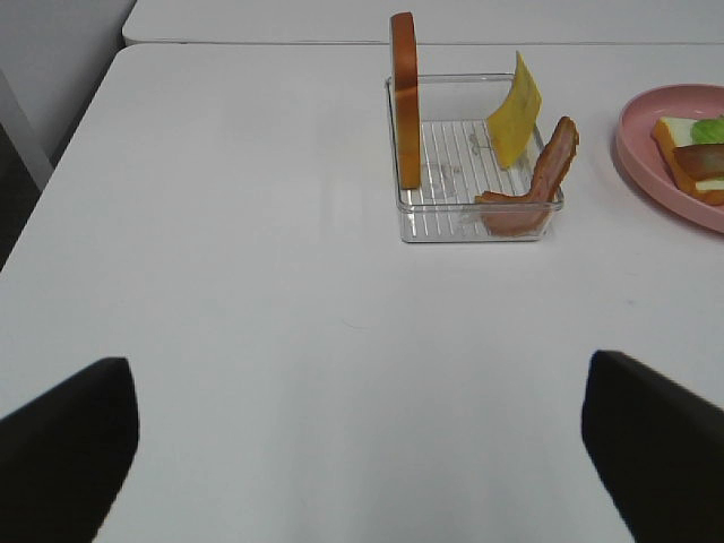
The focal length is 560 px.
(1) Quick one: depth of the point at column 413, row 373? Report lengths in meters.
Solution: 0.395 meters.
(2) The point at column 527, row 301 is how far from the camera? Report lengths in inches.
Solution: 17.3 inches.
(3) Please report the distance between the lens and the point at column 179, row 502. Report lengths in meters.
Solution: 0.336 meters.
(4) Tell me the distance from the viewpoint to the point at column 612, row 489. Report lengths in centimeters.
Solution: 11.1 centimeters.
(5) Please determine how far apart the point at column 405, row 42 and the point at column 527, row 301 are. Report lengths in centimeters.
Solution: 22.7 centimeters.
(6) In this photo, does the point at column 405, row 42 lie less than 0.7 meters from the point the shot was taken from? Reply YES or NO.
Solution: YES.
